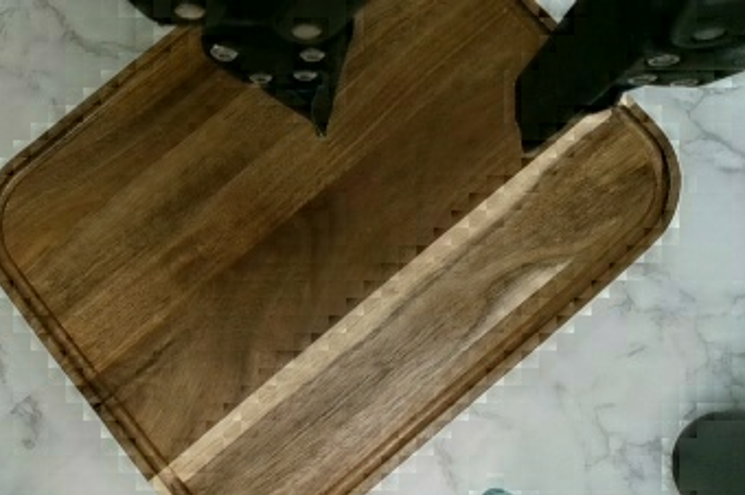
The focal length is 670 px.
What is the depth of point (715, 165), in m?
0.443
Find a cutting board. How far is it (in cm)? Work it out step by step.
Pixel: (279, 285)
Edges: (92, 403), (544, 38)
Span in the image = √((544 - 92)² + (403 - 38)²) = 581 px
Real span ≈ 37.8 cm
Distance = focal length × real span / span in the image = 670 × 37.8 / 581 = 43.6 cm
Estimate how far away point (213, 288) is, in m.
0.435
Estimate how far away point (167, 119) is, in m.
0.454
